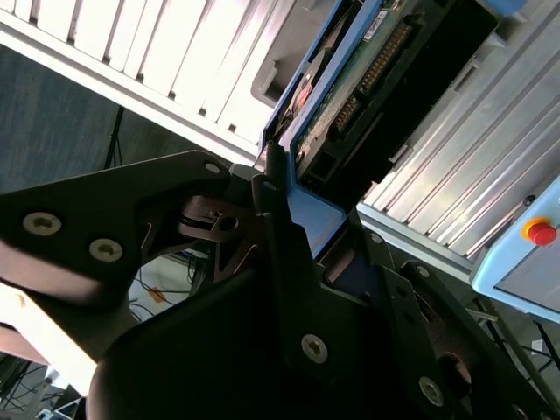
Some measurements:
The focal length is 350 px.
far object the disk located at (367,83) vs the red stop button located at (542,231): The red stop button
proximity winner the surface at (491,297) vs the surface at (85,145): The surface at (491,297)
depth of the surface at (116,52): 38.4 cm
